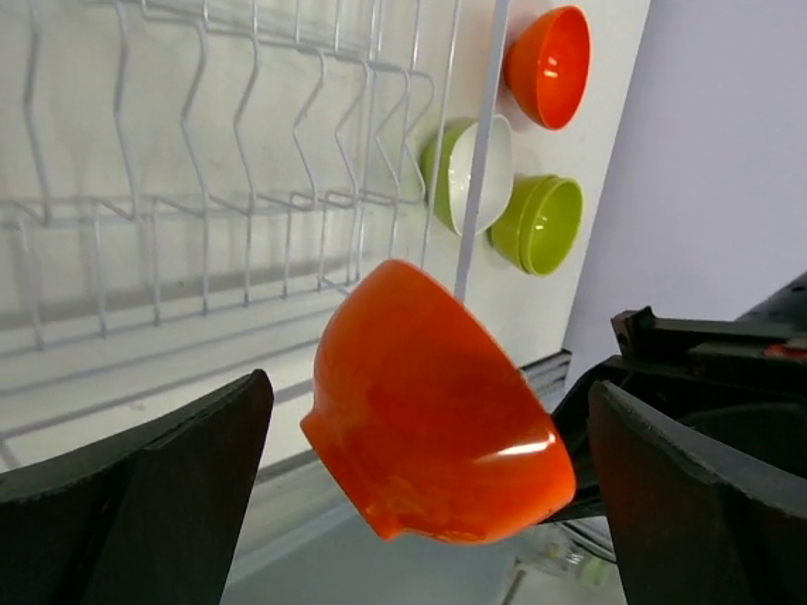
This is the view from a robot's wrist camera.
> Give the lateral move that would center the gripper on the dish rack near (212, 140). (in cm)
14.1 to the left
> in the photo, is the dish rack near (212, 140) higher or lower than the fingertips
higher
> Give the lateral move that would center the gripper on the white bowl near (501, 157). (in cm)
5.0 to the right
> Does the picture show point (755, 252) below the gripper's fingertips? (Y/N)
N
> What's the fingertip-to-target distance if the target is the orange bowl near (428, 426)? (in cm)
1.5
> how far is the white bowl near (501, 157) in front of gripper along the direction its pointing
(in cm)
38.4
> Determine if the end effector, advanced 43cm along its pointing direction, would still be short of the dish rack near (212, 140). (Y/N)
N
